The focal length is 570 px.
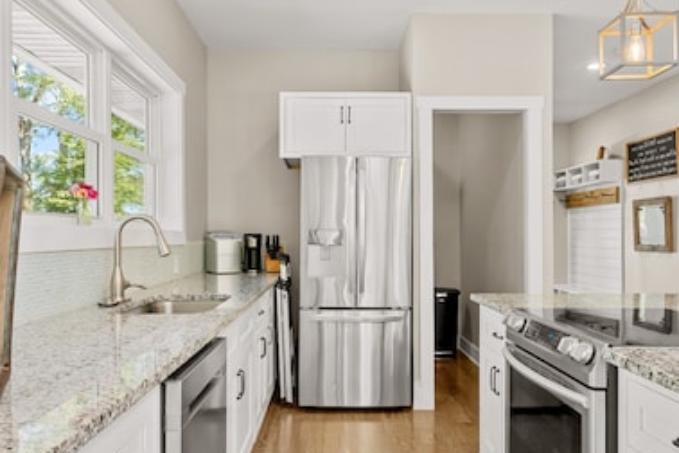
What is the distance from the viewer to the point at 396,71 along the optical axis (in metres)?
4.71

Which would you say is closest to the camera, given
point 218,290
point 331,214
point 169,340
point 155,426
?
point 155,426

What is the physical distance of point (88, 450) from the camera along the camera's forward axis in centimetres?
97

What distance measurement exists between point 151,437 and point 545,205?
3194 millimetres

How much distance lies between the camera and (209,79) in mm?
4666

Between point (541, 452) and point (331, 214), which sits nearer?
point (541, 452)

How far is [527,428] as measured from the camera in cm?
196

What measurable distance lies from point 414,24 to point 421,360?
229 cm

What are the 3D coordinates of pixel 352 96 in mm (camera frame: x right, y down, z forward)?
(92, -876, 3857)

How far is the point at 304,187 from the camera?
383cm

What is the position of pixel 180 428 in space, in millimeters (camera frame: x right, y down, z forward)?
(-384, 489, 1385)

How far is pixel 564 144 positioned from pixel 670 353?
7.13m

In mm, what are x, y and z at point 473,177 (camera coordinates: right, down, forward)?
(1233, -454, 5270)

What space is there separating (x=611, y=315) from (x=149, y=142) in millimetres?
2908

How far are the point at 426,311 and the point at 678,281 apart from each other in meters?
2.91

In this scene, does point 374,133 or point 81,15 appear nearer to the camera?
point 81,15

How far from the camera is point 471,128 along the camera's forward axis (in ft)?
17.6

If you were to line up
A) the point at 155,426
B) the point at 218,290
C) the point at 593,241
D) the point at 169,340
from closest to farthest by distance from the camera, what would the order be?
1. the point at 155,426
2. the point at 169,340
3. the point at 218,290
4. the point at 593,241

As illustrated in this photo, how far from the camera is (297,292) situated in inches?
181

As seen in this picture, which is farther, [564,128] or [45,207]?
[564,128]

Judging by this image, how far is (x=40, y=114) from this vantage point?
2.15 m

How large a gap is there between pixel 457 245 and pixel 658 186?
6.88ft

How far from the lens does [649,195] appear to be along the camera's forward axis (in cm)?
580
